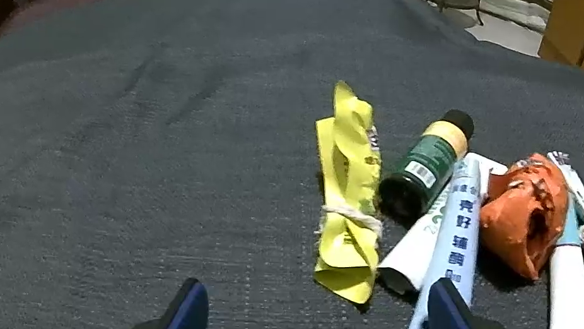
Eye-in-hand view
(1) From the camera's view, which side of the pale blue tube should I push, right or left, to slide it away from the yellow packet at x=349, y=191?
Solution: left
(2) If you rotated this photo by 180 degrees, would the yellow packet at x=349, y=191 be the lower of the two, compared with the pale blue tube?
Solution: yes
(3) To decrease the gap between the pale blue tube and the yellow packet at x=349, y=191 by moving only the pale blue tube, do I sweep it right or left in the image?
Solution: left
